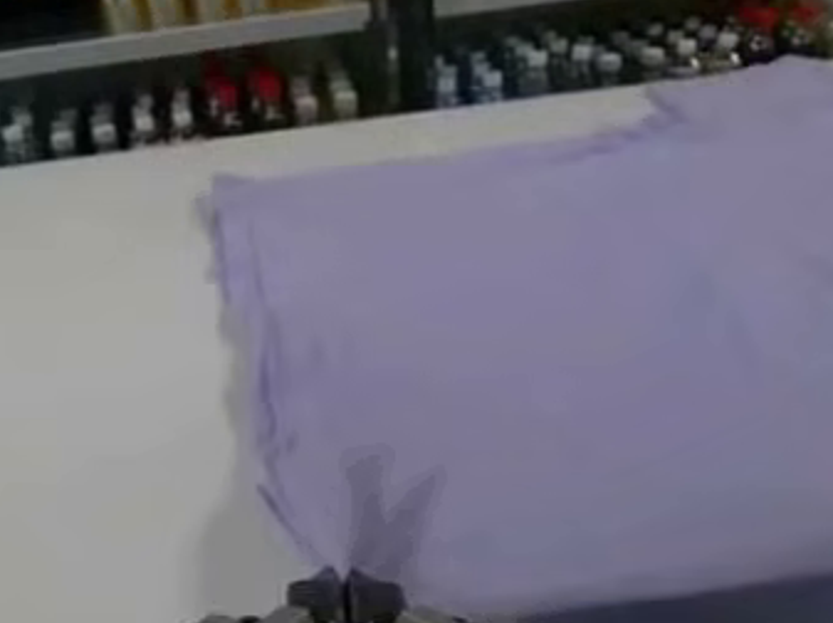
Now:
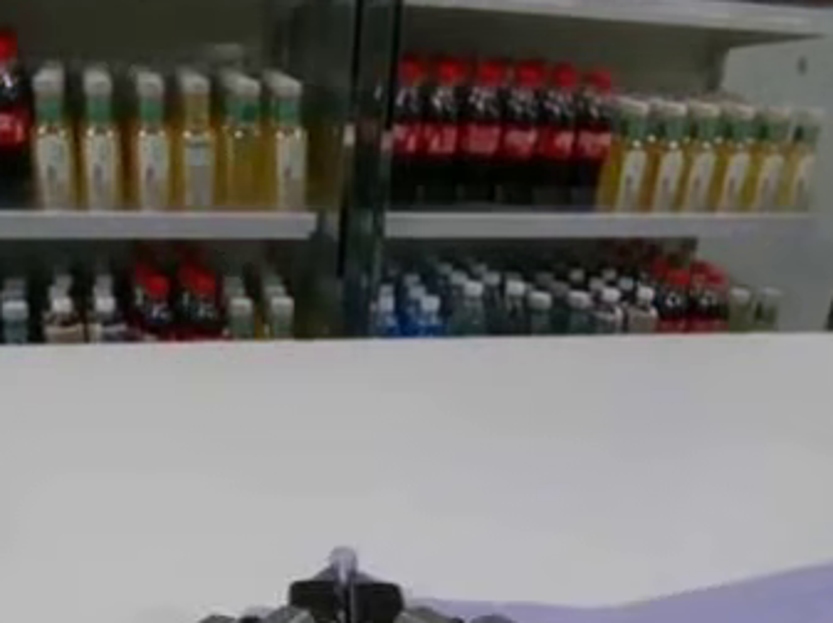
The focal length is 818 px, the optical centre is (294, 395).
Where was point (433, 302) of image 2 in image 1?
[496, 78]
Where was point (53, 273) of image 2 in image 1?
[134, 94]
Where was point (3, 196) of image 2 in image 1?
[78, 27]
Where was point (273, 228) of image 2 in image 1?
[328, 23]
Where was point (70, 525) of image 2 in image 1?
[96, 275]
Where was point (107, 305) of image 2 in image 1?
[184, 118]
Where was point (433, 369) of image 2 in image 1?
[391, 142]
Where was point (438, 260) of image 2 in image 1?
[505, 34]
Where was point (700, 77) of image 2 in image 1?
out of view
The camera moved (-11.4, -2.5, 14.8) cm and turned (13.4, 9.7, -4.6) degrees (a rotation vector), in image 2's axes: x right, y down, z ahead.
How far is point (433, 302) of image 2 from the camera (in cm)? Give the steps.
Match in image 1: (496, 78)
Lens distortion: small
Corrected for the turn = (496, 78) rotated by (-13.4, -9.7, 4.6) degrees = (361, 299)
Disparity in x = 361 − 433 = -72 px
Pixels from centre = 361 − 294 = 67 px
Depth = (focal length × move right − pixels from centre × move ahead) ÷ disparity = (818 × (-11.4) − 67 × 14.8) ÷ (-72) = (-9325.2 − 991.6) ÷ (-72) = -10316.8 ÷ (-72) = 143.3 cm
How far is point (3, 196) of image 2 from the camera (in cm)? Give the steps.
Match in image 1: (78, 27)
Lens distortion: small
Corrected for the turn = (78, 27) rotated by (-13.4, -9.7, 4.6) degrees = (-33, 204)
Disparity in x = -33 − 3 = -36 px
Pixels from centre = -33 − 294 = -327 px
Depth = (focal length × move right − pixels from centre × move ahead) ÷ disparity = (818 × (-11.4) − (-327) × 14.8) ÷ (-36) = (-9325.2 − (-4839.6)) ÷ (-36) = -4485.6 ÷ (-36) = 124.6 cm
